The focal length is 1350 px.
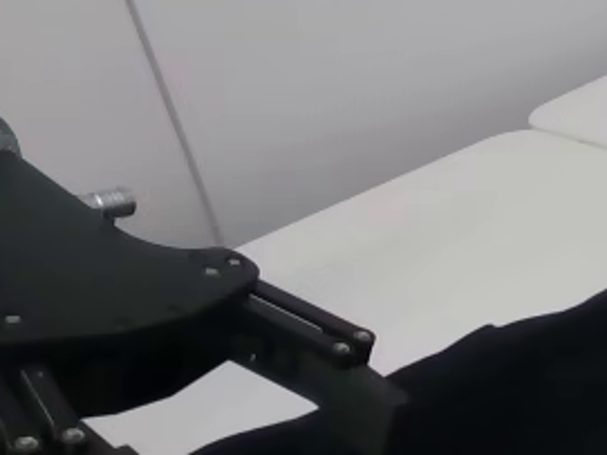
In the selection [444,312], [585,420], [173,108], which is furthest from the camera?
[173,108]

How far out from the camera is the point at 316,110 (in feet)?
3.018

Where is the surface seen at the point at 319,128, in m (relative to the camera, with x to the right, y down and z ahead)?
(0.011, -0.067, 0.923)

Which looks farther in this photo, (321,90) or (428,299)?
(321,90)

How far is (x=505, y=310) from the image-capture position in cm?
63.1

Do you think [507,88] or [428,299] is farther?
[507,88]

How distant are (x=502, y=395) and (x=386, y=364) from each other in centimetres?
9.4

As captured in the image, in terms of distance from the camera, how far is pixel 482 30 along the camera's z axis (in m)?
0.936

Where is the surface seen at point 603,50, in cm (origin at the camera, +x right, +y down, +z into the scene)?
(21.5, -12.8, 96.4)

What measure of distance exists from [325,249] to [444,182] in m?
0.096

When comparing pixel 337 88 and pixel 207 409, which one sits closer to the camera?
pixel 207 409

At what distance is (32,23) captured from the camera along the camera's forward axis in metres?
0.815

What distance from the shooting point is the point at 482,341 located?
0.576m

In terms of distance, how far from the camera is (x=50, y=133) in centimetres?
83.4

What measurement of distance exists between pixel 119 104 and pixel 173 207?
74mm

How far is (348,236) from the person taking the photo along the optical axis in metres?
0.796

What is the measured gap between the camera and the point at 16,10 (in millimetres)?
810

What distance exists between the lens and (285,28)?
0.894m

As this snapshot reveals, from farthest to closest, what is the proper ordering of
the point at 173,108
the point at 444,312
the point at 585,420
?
the point at 173,108, the point at 444,312, the point at 585,420

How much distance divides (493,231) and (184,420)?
0.204 metres

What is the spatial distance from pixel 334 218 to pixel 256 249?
2.03 inches

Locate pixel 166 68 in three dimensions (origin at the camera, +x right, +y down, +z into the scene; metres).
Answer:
(-0.084, -0.098, 0.859)

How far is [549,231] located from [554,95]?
28.3cm
